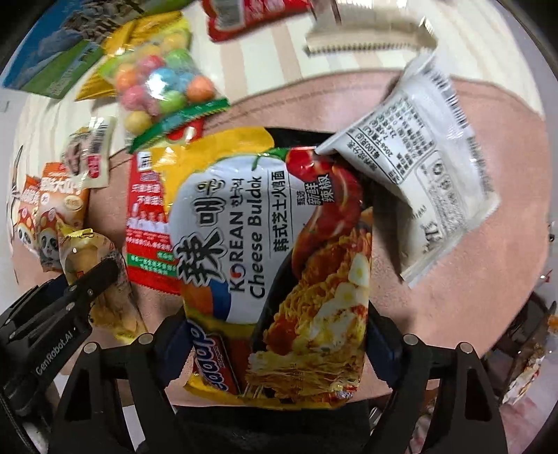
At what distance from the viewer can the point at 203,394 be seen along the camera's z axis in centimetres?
8.7

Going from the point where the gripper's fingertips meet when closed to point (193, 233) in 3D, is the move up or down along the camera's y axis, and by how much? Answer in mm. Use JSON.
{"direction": "up", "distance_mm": 37}

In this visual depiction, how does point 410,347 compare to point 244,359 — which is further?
point 244,359

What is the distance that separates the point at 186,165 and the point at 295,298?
72 millimetres

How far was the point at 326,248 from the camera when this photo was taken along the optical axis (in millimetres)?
72

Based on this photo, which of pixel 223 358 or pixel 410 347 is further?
pixel 223 358

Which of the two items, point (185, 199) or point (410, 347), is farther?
point (185, 199)

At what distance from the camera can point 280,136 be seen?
0.09 meters

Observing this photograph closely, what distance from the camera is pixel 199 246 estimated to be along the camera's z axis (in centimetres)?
7.7

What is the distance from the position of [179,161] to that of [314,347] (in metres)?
0.10

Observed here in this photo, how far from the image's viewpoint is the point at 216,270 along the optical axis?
77 millimetres

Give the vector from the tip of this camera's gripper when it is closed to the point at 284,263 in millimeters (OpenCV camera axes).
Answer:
(1, -27, -55)

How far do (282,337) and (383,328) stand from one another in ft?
0.13

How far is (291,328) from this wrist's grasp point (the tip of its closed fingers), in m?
0.05

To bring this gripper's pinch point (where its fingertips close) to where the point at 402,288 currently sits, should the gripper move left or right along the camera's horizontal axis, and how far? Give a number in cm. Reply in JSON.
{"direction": "right", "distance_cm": 7.1}

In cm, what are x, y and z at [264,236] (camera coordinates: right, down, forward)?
(-0.4, 0.0, 7.5)

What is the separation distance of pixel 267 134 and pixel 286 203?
37 millimetres

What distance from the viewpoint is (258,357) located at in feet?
0.26

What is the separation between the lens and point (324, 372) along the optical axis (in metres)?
0.08

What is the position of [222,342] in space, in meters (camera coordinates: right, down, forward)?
(-0.022, 0.044, 0.079)

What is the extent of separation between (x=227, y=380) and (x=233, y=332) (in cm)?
3.0

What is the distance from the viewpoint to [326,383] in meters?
0.08

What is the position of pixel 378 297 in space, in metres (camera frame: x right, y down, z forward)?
(0.058, 0.035, 0.110)

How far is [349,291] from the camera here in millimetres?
71

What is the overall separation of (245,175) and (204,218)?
0.02 metres
